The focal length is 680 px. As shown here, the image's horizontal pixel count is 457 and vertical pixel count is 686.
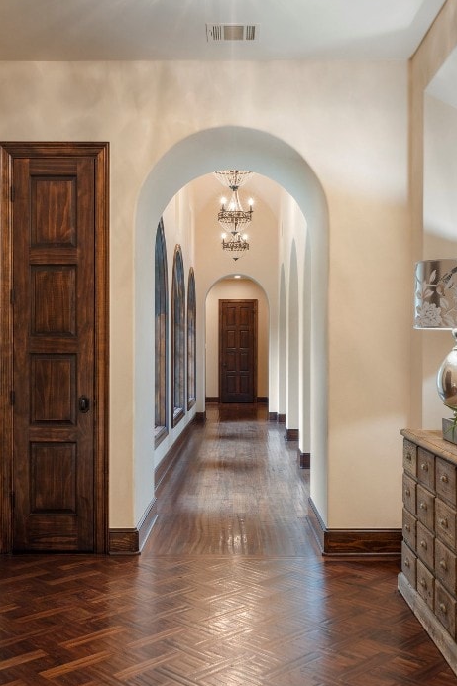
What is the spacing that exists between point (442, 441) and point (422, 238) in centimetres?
163

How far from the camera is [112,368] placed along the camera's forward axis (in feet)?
16.5

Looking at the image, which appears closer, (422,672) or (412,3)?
(422,672)

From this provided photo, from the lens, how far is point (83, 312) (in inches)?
198

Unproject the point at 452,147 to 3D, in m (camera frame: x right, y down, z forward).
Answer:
(1.52, -1.33, 4.61)

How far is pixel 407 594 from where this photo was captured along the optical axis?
13.3 ft

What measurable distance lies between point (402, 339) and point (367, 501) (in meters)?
1.23

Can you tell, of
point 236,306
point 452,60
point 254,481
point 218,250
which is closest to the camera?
point 452,60

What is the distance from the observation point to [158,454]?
7.97 m

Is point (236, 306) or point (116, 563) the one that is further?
point (236, 306)

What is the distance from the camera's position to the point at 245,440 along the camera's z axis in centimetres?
1167

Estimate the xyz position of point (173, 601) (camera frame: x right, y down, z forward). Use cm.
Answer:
(-33, 158, 412)

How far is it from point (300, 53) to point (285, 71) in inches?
7.8

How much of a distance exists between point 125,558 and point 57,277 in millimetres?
2128

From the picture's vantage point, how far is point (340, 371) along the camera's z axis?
16.4ft

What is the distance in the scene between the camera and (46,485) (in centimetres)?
505

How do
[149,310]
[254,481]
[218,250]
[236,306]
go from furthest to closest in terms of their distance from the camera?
1. [236,306]
2. [218,250]
3. [254,481]
4. [149,310]

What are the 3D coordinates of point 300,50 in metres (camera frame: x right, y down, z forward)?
(0.51, -2.06, 4.80)

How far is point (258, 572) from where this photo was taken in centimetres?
467

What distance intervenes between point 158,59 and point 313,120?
1.22 meters

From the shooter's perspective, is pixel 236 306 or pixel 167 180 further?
pixel 236 306

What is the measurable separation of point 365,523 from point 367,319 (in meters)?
1.51

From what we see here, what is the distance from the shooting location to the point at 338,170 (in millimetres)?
5021
